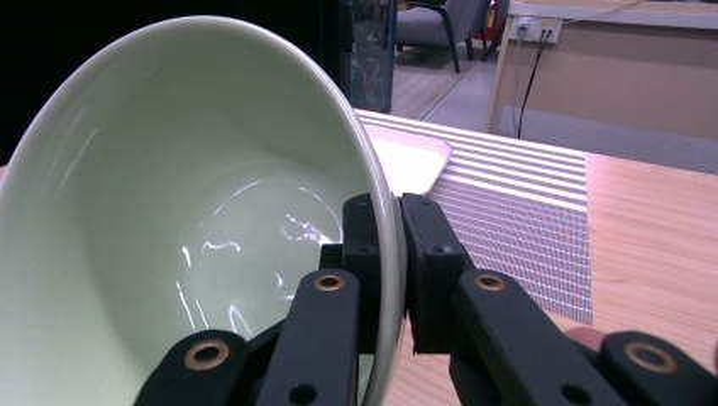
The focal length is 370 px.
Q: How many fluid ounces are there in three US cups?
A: 24 US fluid ounces
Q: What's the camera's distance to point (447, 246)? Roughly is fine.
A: about 78 mm
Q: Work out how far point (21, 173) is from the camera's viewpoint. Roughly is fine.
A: about 122 mm
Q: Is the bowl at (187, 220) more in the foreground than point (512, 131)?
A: yep
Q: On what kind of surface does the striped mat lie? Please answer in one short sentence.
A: The mat lies on a light wood-grain tabletop.
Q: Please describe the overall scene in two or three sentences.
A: A black gripper is grasping the rim of a glossy, pale green bowl, which fills the left side of the view. Beyond it, a striped and patterned mat with a pale tray-like object lies on a light wood-grain table. In the background, there are a grey chair, a desk-like piece of furniture and some cables plugged into a socket.
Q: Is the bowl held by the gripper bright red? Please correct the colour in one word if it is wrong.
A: Green
